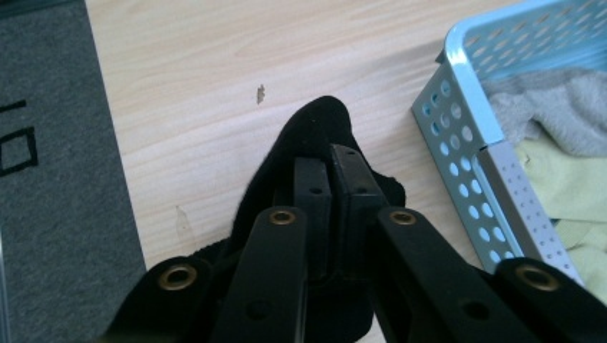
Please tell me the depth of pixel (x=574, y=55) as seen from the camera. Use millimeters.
249 millimeters.
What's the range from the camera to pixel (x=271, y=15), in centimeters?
25.7 centimeters.
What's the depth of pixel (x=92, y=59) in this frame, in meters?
0.956 meters.
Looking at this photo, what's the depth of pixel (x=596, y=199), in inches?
8.5 inches.
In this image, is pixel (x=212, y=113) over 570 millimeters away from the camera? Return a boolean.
False
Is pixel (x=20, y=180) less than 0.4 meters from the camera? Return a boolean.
False
